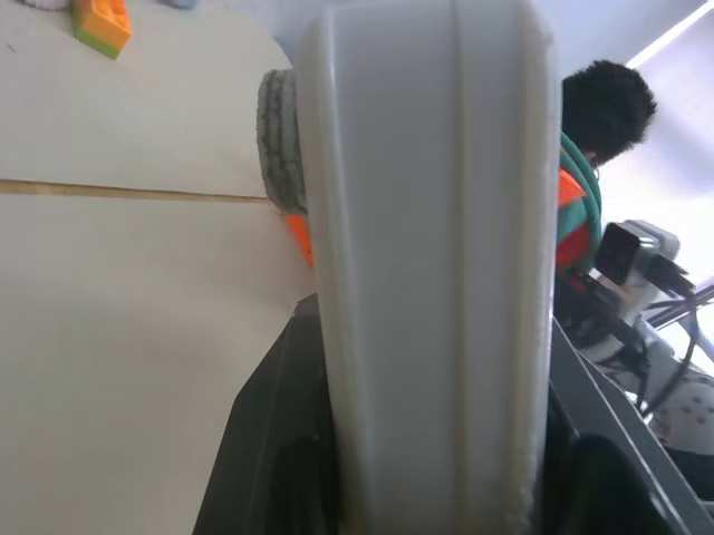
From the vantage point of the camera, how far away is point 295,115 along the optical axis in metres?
0.062

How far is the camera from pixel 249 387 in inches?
2.54

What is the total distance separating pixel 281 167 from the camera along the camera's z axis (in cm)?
6.3

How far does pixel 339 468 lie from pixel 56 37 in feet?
1.314

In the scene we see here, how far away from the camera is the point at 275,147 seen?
63 mm

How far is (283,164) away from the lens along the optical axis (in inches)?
2.49

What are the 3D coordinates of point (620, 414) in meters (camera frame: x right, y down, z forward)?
(0.038, 0.021, 0.063)

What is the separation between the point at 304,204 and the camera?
0.212 ft

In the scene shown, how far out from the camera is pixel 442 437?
5.8cm

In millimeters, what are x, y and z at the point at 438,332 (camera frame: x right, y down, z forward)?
(11, 8, 57)

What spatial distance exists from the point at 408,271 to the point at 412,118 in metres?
0.020

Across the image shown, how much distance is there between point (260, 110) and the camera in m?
0.063

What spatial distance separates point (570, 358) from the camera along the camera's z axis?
0.069 metres

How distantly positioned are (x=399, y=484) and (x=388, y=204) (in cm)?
3.7

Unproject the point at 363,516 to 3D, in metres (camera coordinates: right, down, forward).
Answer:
(0.001, 0.034, 0.060)

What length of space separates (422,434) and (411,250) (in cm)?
2.4

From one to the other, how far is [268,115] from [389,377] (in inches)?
1.59
